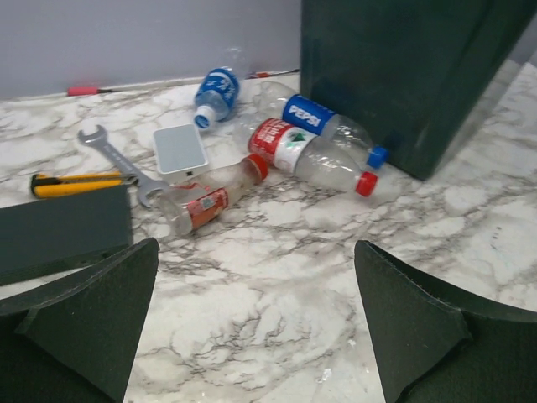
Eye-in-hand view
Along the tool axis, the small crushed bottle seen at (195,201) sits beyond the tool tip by 6.6 in.
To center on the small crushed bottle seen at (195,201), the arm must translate left.
